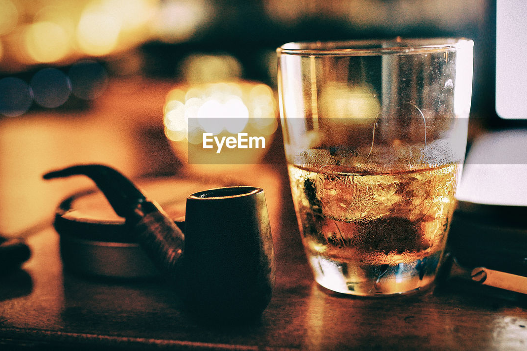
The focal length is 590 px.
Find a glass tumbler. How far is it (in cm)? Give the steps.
Location: (374, 155)
Opposite edges: (370, 295), (377, 42)
Span in the image = √((377 - 370)² + (295 - 42)²) = 253 px
Actual span ≈ 10.6 cm
Distance = focal length × actual span / span in the image = 590 × 10.6 / 253 = 24.7 cm
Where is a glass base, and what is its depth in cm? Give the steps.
Location: (374, 275)
Opposite edges: (315, 276), (435, 275)
Span in the image = √((435 - 315)² + (276 - 275)²) = 120 px
Actual span ≈ 5.2 cm
Distance = focal length × actual span / span in the image = 590 × 5.2 / 120 = 25.6 cm
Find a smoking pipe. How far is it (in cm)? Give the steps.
Location: (208, 247)
Opposite edges: (73, 166), (272, 287)
Span in the image = √((272 - 73)² + (287 - 166)²) = 233 px
Actual span ≈ 9.2 cm
Distance = focal length × actual span / span in the image = 590 × 9.2 / 233 = 23.3 cm
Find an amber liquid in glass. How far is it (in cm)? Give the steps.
Location: (374, 225)
Opposite edges: (298, 223), (447, 228)
Span in the image = √((447 - 298)² + (228 - 223)²) = 149 px
Actual span ≈ 6.3 cm
Distance = focal length × actual span / span in the image = 590 × 6.3 / 149 = 24.9 cm
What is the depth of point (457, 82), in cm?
25.1
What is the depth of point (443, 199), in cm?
25.4
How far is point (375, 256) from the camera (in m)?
0.245
